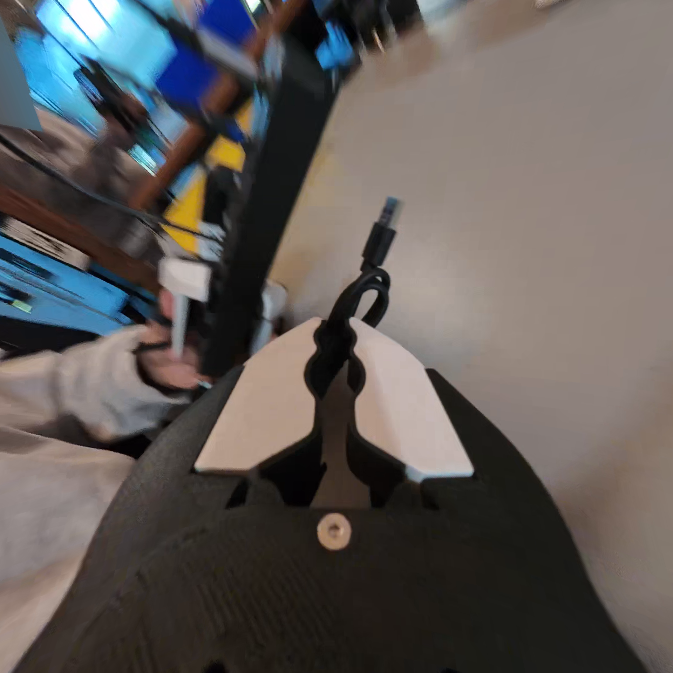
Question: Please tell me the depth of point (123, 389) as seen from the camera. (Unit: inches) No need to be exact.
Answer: 12

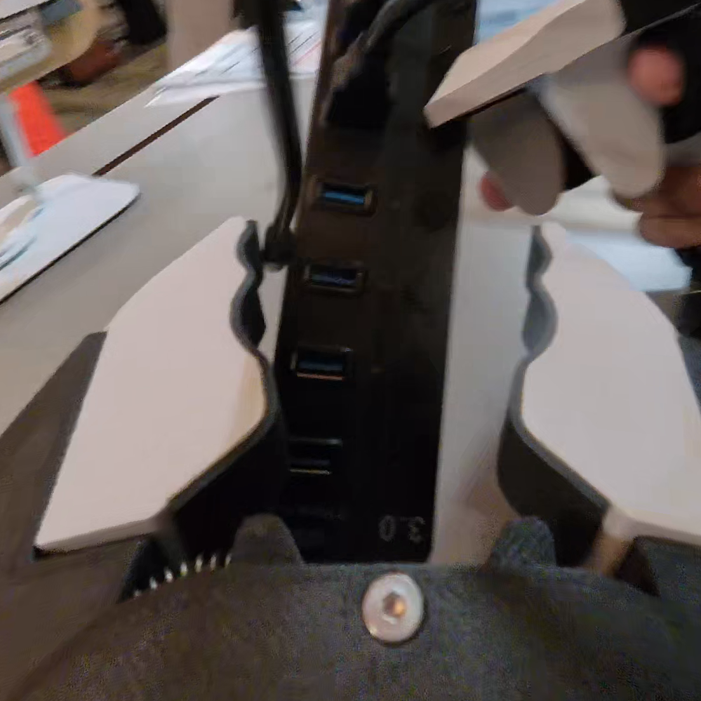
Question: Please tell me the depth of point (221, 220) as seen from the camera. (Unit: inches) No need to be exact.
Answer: 15

